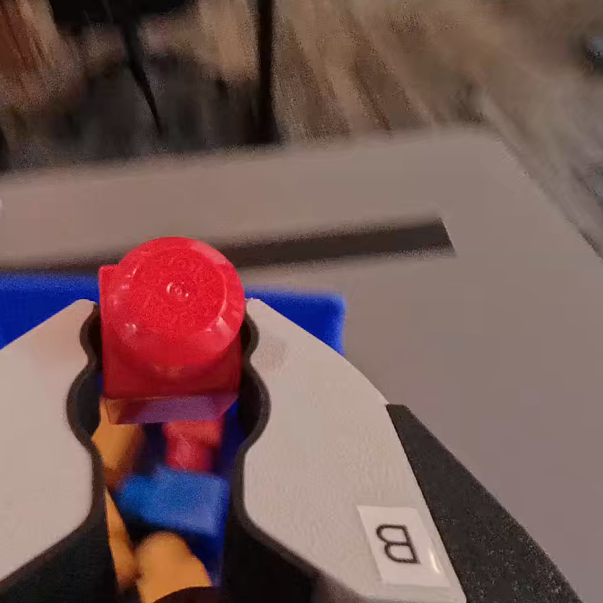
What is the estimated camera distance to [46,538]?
6.2 cm

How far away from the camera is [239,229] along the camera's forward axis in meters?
0.487

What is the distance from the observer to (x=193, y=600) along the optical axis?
208mm

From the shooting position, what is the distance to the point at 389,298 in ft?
1.413

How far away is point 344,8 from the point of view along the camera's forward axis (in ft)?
9.704

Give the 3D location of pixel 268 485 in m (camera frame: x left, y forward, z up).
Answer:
(0.006, 0.078, -0.027)

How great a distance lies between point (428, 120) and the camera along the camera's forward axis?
2107 mm

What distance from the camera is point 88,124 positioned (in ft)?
6.909

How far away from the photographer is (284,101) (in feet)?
7.324

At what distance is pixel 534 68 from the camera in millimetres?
2385
